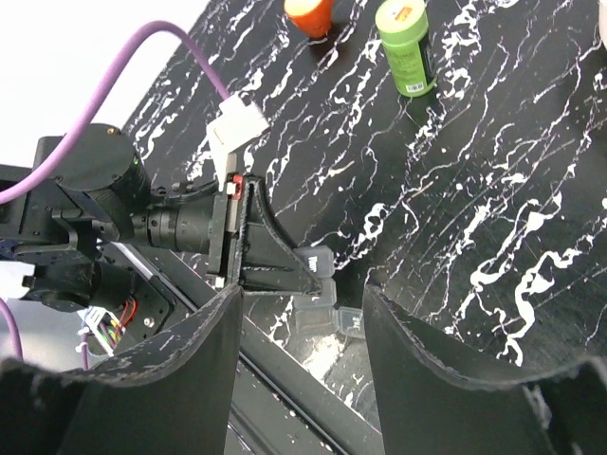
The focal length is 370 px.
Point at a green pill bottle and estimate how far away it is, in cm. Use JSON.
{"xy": [401, 19], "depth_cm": 36.6}
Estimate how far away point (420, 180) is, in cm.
41.7
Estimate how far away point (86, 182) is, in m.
0.244
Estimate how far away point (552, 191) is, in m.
0.357
